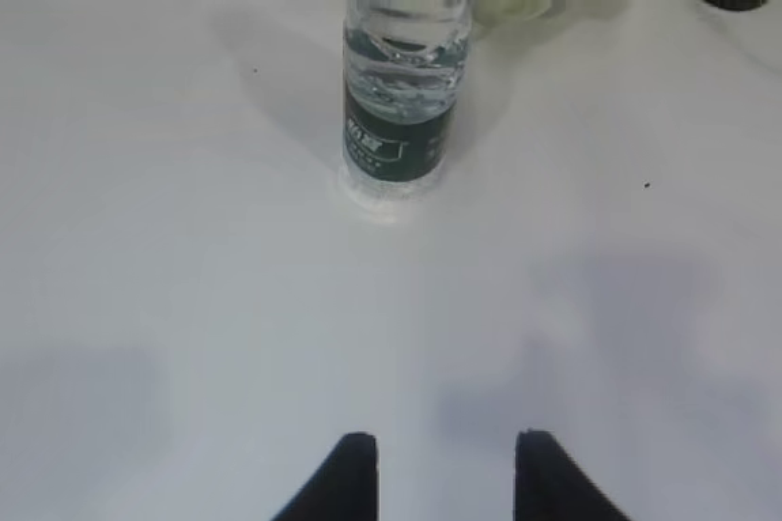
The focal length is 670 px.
Q1. Vertically, in the gripper's view, how far is the bottle located at (x=405, y=46) from the jaws' center line in cm? Round it. Spell it out.
A1. up seven centimetres

Q2. How far is it, along the gripper's heading, from the fingertips to the bottle located at (x=405, y=46) in cm? Round it. Spell it out.
A2. twenty-one centimetres

Q3. How should I move, left or right, to get my gripper in line with the bottle located at (x=405, y=46)?
A3. left

